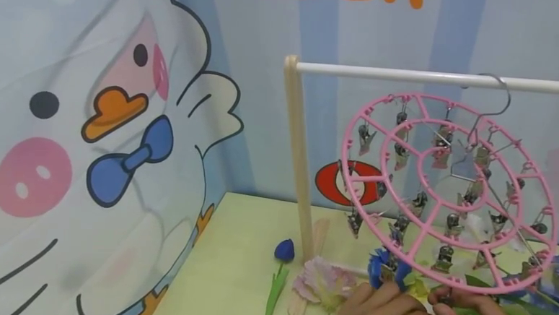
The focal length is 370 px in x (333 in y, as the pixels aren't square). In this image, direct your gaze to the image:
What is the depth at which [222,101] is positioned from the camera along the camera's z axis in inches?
26.70

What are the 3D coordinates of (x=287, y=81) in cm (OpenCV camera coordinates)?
(0.9, -9.2, 40.3)

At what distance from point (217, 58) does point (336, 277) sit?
1.441 feet

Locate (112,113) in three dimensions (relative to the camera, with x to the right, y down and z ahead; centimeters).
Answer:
(-19.2, -5.6, 43.8)

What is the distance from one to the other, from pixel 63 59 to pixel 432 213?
1.373ft

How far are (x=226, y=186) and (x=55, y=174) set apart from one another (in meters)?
0.46

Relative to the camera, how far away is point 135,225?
0.53 metres

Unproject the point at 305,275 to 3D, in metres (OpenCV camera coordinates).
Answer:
(0.045, 0.221, 0.641)

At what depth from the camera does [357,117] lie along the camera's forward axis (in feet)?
1.51

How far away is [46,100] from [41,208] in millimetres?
116

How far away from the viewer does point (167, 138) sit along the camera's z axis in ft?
1.79

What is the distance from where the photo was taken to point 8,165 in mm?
340

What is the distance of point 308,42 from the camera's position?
1.781ft

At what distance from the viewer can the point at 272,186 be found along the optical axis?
0.83m

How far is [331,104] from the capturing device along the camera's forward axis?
0.61m

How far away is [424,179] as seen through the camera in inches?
17.19

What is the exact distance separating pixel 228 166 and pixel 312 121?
0.25 metres

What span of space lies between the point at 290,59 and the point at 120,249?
0.36 metres
